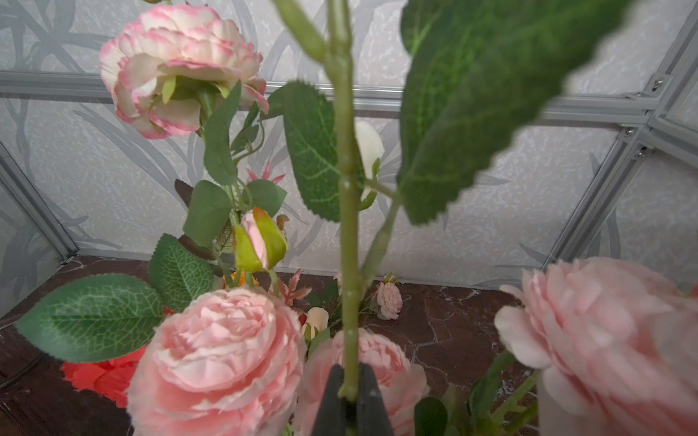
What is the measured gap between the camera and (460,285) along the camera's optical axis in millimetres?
627

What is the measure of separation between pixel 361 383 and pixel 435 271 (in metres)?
0.605

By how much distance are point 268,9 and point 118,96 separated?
30.9 centimetres

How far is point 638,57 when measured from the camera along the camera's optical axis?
38.5 centimetres

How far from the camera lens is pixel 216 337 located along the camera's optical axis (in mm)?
108

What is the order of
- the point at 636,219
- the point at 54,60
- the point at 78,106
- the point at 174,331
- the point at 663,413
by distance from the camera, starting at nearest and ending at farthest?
1. the point at 663,413
2. the point at 174,331
3. the point at 636,219
4. the point at 54,60
5. the point at 78,106

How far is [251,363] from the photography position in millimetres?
107

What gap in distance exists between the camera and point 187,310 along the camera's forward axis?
0.118m

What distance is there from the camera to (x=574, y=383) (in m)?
0.091

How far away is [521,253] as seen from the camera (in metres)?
0.592

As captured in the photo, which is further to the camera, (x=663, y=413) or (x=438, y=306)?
(x=438, y=306)

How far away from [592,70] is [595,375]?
48.9 centimetres

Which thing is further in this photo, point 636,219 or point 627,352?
point 636,219

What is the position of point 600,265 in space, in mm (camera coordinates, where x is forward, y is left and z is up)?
(108, -100, -18)

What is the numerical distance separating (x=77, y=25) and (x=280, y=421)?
0.646m

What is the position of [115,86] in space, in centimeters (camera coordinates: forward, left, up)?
(17.9, 15.5, 8.2)

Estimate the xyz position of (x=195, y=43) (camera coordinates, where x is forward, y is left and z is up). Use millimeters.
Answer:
(130, 73, 78)

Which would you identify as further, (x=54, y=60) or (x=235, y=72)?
(x=54, y=60)

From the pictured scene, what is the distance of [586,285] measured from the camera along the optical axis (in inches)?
3.92

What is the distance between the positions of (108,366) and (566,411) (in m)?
0.225

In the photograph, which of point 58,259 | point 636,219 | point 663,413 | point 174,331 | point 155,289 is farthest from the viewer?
point 58,259

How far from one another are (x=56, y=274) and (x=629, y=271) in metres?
0.976

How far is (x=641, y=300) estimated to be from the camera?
0.088m
